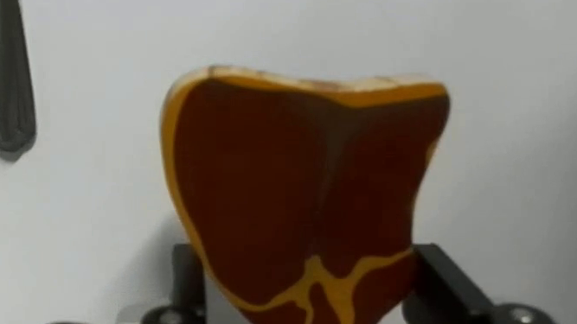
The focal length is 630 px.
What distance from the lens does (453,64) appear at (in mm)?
194

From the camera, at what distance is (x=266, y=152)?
0.422 ft

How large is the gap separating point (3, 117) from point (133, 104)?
4.5 centimetres

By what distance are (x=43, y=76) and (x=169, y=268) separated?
3.04 inches

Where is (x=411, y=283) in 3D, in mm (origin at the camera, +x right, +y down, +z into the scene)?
(31, 31, 167)

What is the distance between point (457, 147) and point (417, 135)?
0.062 metres

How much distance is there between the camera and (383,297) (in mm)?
164

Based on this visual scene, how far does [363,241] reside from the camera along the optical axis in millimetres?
153

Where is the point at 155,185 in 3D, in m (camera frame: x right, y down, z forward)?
(-0.044, 0.008, 0.208)

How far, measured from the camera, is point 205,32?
0.193 meters

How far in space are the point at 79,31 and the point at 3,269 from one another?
0.093 m

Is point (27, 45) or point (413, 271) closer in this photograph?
point (413, 271)

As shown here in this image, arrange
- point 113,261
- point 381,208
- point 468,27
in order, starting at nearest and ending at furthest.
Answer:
point 381,208
point 468,27
point 113,261

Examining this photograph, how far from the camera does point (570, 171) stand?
0.201 m

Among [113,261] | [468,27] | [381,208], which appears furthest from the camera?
[113,261]

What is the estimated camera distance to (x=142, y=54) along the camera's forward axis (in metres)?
0.196

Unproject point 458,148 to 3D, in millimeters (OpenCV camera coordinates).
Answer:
(50, -4, 200)

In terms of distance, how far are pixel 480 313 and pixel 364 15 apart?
94 mm

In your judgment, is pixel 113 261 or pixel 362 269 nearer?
pixel 362 269

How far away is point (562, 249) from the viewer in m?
0.208

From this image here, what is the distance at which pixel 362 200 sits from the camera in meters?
0.146

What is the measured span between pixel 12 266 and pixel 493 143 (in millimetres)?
167
